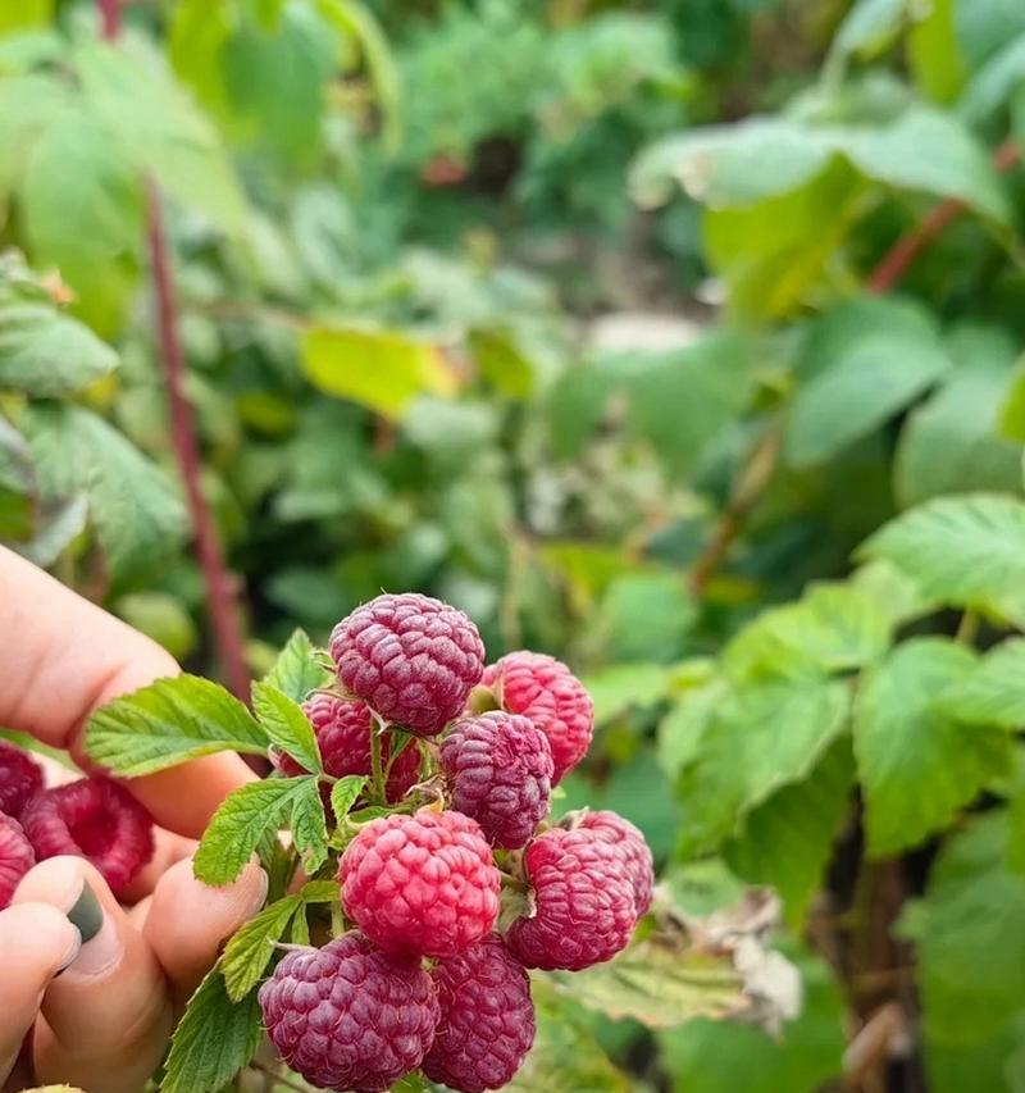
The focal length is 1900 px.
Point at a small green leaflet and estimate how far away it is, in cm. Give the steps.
Pixel: (171, 727)
Endpoints: (86, 737), (251, 716)
Size in the image = sqrt((251 - 86)^2 + (737 - 716)^2) = 166 px
True size ≈ 2.6 cm
Depth = focal length * true size / size in the image = 1900 * 2.6 / 166 = 29.8 cm
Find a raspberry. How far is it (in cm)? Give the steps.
Pixel: (420, 883)
Endpoints: (340, 868), (497, 897)
Size in the image = sqrt((497 - 340)^2 + (897 - 868)^2) = 160 px
True size ≈ 2.2 cm
Depth = focal length * true size / size in the image = 1900 * 2.2 / 160 = 26.1 cm
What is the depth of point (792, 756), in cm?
40.3
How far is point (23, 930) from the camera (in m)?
0.257
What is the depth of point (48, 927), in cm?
25.8
